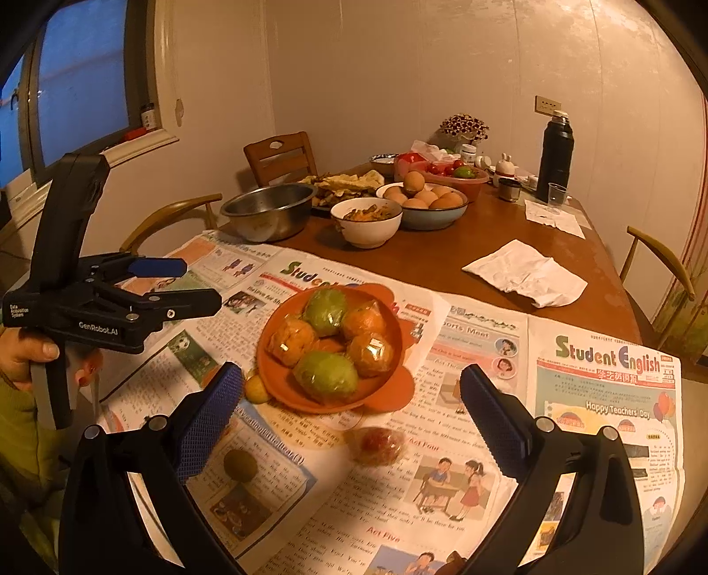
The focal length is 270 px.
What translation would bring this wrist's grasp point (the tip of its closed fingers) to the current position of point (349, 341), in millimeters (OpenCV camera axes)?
(-2, 7, 107)

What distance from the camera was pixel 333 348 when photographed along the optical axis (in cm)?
26.1

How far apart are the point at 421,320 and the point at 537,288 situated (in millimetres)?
183

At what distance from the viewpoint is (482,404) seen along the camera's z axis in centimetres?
8.6

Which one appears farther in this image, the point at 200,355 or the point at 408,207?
the point at 408,207

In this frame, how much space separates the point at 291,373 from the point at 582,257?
546 millimetres

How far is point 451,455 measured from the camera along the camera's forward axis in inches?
6.65

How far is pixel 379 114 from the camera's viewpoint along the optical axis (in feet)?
3.40

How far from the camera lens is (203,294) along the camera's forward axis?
0.16 meters

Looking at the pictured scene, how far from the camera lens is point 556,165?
54.9 centimetres

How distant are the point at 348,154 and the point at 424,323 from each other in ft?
3.90

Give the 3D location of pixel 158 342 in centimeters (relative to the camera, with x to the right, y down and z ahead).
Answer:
(-24.5, 6.4, 27.8)

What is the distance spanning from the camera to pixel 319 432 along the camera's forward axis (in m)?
0.19

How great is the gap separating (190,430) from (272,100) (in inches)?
63.34

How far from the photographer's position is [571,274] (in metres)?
0.34

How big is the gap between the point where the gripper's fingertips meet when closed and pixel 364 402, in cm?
7.5

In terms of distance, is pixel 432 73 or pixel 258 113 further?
pixel 258 113

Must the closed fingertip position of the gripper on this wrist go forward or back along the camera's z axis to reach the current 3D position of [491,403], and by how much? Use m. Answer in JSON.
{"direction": "back", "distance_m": 0.049}

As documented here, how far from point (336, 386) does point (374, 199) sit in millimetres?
356

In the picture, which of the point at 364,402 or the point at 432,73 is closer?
the point at 364,402

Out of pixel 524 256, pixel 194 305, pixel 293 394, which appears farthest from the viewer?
pixel 524 256

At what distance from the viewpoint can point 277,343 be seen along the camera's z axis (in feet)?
0.75

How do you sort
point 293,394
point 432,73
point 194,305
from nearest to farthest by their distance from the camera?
point 194,305
point 293,394
point 432,73

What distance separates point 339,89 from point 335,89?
0.071ft

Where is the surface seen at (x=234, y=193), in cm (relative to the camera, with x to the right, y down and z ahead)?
(-58.3, -49.3, 121.0)

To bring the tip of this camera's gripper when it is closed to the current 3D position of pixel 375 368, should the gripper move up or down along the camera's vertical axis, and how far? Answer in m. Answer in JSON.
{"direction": "down", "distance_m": 0.026}

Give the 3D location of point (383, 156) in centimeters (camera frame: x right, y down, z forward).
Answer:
(11.2, -46.4, 84.5)
